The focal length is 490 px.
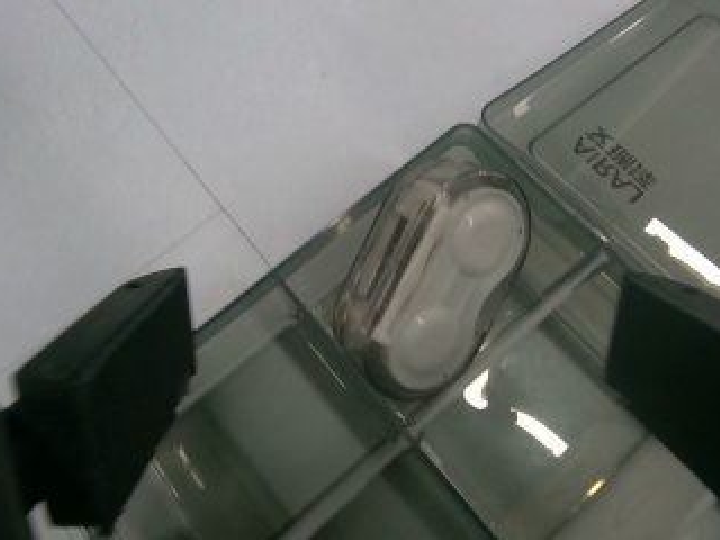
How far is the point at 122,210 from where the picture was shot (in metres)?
0.168

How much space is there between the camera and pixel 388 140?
0.573ft

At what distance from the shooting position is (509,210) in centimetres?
12.6

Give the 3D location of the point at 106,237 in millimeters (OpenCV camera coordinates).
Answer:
(-86, -11, 165)

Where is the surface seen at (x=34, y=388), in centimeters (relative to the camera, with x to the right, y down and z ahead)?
(-4.0, 1.5, 6.0)

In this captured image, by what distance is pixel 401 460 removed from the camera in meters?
0.140

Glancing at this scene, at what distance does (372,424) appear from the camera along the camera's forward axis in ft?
0.472

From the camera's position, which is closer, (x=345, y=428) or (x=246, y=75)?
(x=345, y=428)

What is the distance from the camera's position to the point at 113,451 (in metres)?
0.067

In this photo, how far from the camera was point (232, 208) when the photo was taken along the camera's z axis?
167 mm

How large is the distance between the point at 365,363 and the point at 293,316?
0.043 metres

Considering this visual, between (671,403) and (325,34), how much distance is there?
170 mm

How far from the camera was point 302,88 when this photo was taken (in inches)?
7.15

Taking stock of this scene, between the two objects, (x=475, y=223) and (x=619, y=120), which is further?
(x=619, y=120)

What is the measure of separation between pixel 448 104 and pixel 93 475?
160 mm

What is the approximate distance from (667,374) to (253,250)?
12.1 cm

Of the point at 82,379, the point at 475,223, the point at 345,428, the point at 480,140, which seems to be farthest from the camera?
the point at 480,140
